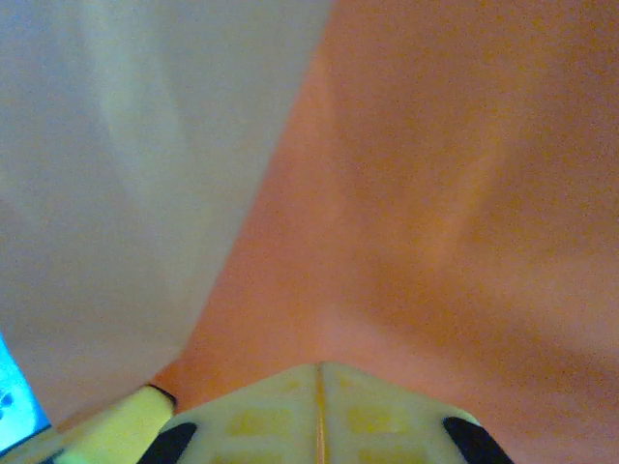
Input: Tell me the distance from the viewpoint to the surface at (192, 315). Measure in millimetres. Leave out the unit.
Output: 165
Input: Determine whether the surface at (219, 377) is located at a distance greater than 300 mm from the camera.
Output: No.
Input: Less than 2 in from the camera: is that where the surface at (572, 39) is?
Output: No.
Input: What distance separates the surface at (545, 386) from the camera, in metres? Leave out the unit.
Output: 0.094
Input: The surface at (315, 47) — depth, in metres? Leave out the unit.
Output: 0.091
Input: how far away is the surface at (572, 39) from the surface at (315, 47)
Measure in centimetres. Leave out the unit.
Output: 5.3
